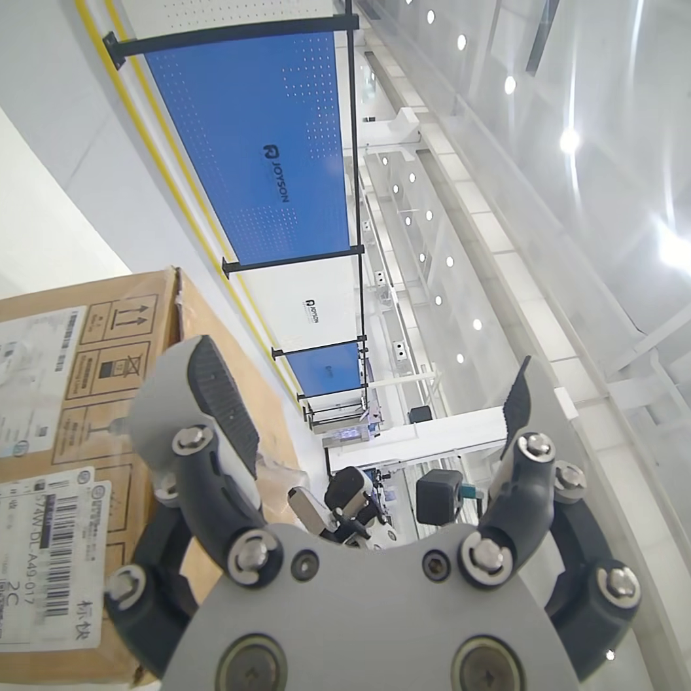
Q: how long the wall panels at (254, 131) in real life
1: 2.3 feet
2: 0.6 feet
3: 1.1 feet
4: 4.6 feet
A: 4
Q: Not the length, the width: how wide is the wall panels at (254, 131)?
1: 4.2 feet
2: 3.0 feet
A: 2
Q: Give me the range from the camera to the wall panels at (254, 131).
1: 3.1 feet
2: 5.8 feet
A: 2
